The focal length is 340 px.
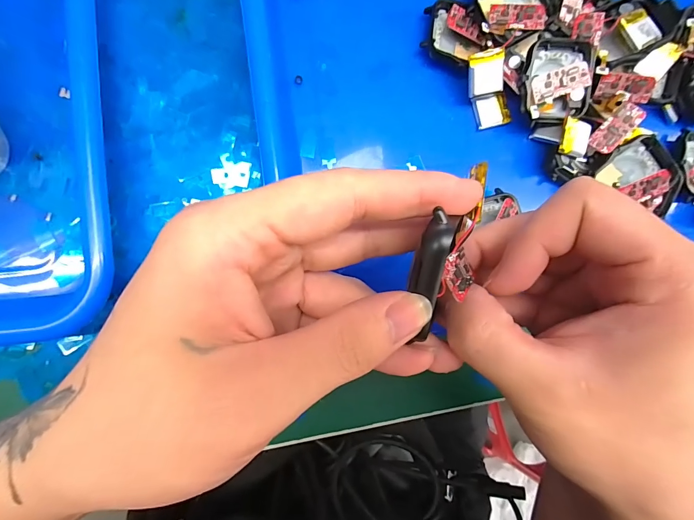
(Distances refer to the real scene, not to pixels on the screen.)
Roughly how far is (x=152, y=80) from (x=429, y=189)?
0.574 feet

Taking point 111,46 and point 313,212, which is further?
point 111,46

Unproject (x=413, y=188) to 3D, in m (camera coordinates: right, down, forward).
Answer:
(0.020, -0.021, 0.101)

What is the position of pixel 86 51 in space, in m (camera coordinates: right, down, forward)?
(-0.123, -0.098, 0.161)

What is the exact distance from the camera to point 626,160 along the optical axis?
0.210m

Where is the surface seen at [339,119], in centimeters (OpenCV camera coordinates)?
(-0.4, -8.2, 20.1)

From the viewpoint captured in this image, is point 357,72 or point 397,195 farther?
point 357,72

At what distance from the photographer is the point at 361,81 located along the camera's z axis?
20.4cm

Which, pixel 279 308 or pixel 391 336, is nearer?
pixel 391 336

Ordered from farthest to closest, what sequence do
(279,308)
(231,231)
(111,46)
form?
(111,46) → (279,308) → (231,231)

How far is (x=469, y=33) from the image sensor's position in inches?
7.96

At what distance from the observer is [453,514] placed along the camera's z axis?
1.158 feet

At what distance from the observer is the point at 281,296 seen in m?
0.123

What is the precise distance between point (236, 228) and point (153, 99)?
5.79 inches

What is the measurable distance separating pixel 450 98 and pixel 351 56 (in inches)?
2.53

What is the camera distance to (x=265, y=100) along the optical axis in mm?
169

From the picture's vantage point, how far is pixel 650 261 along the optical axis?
4.02 inches

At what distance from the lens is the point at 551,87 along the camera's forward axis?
197mm

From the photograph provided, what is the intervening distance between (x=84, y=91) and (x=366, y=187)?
15.3cm

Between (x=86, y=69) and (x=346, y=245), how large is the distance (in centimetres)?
15.4

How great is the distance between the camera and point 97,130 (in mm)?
162

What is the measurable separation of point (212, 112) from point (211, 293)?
14.5 cm

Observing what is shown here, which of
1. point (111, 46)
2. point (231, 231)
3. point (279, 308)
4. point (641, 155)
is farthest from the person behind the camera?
point (641, 155)
